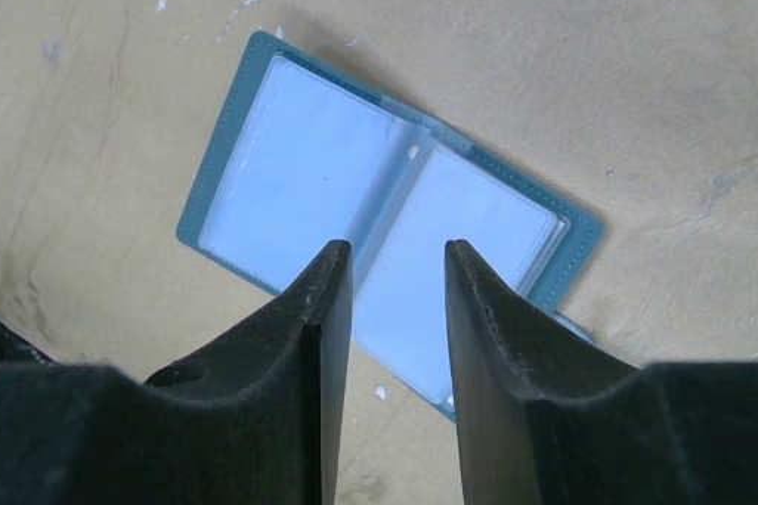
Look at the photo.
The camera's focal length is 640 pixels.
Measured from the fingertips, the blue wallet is 12 centimetres away.
